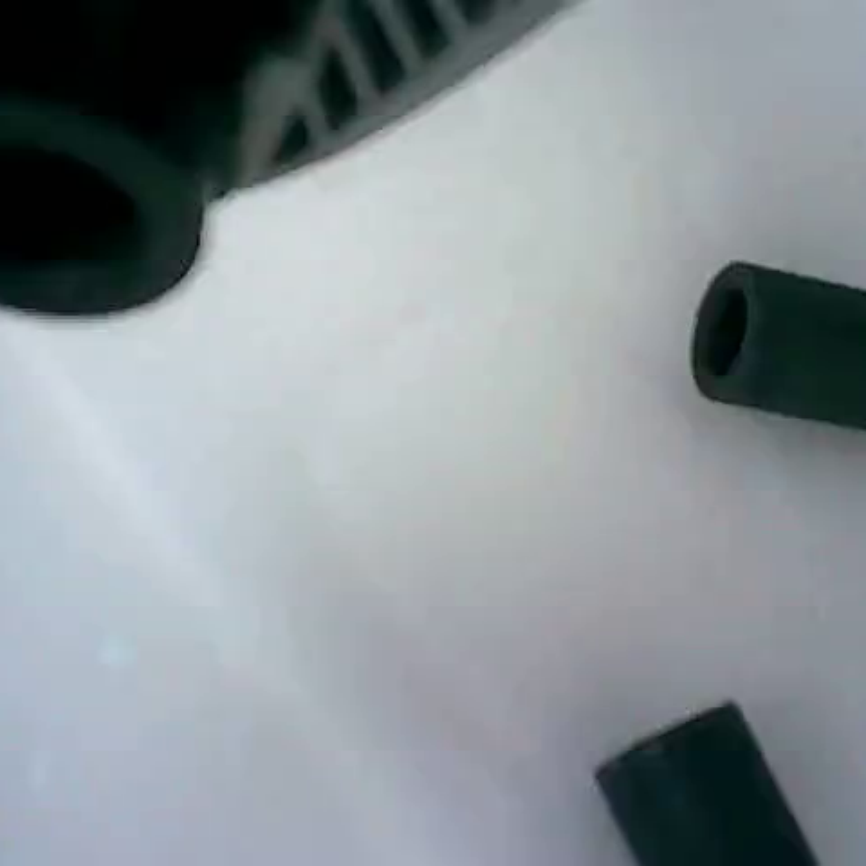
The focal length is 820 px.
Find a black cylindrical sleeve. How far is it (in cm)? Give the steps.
Location: (845, 352)
Opposite edges: (827, 423), (856, 289)
Apparent size = √((856 - 827)² + (423 - 289)²) = 137 px
Real size ≈ 1.9 cm
Distance from the camera = focal length × real size / apparent size = 820 × 1.9 / 137 = 11.4 cm
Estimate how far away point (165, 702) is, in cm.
9.4
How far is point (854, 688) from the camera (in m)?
0.12
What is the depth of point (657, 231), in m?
0.13
